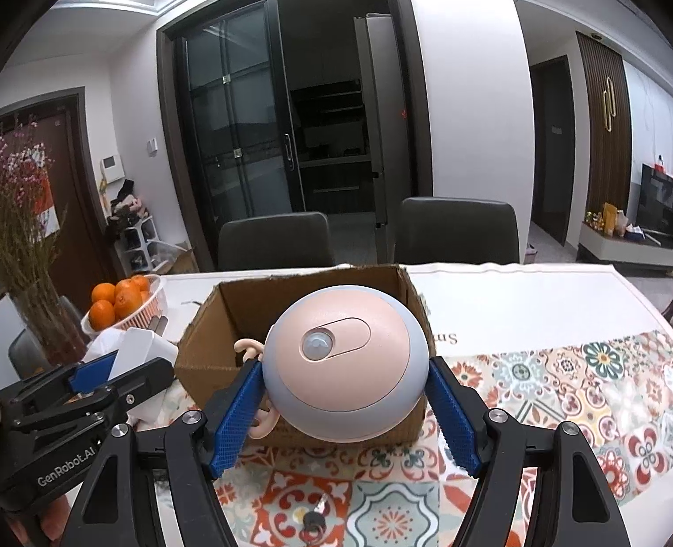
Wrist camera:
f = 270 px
[INFO] nearer item, pixel (266,181) vs the round pink-and-grey night light @ (346,375): round pink-and-grey night light @ (346,375)
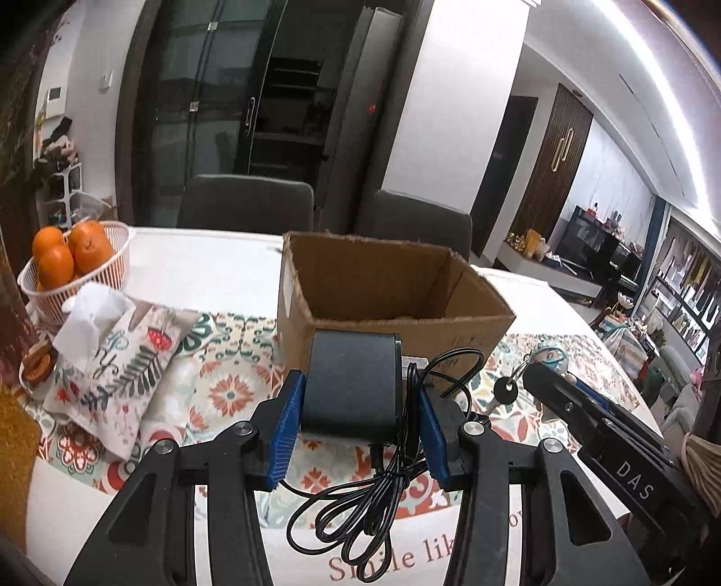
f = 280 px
[INFO] nearer item, the open brown cardboard box @ (388,292) vs pixel (231,160): open brown cardboard box @ (388,292)
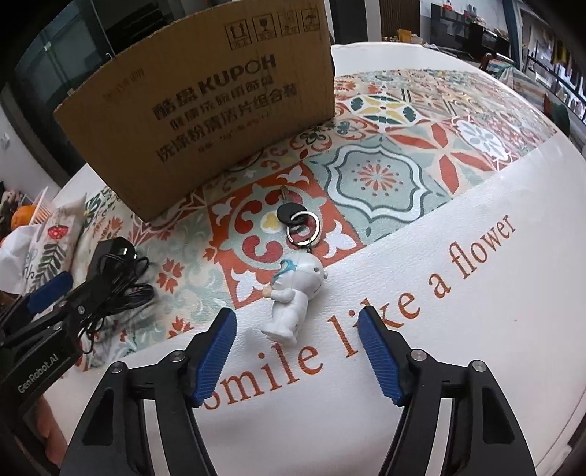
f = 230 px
[INFO] nearer item, the patterned cloth @ (370,176) vs the white figurine @ (293,293): white figurine
